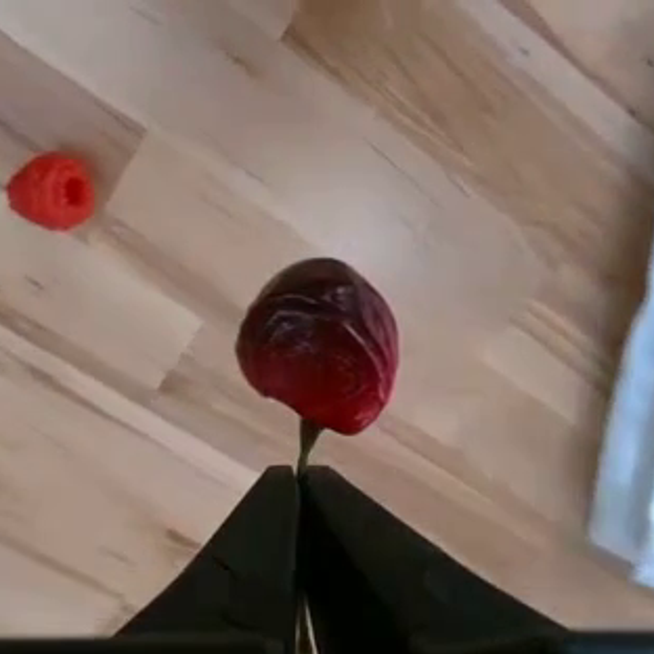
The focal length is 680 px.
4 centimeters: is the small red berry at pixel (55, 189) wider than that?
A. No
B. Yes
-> A
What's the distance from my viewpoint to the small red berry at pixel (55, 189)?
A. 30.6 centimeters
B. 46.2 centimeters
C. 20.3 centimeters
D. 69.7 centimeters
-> C
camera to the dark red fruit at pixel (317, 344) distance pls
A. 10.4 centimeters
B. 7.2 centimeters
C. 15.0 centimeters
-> A
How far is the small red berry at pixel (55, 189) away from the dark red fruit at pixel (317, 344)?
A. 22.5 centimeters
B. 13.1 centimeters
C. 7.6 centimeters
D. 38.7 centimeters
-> B
